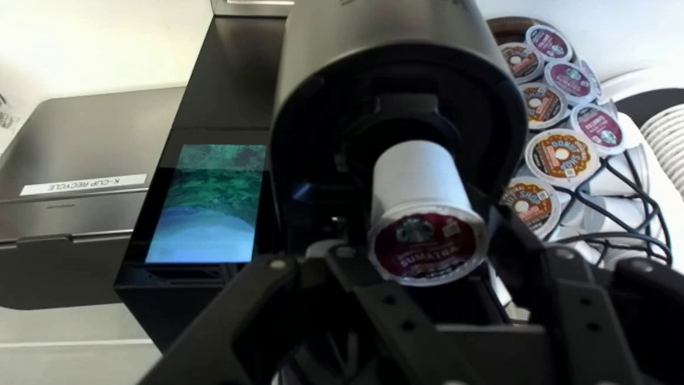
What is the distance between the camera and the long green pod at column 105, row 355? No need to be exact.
Not in the image
If I'm looking through this camera, how far away is the spot at column 93, row 198? No need to be exact.
Approx. 16 inches
What's the z-distance of the spot at column 209, row 234 from the camera? No need to be exact.
Approx. 10 inches
Of the spot at column 150, row 10 and the white coffee pod at column 418, row 175, which lies nearer to the camera?
The white coffee pod at column 418, row 175
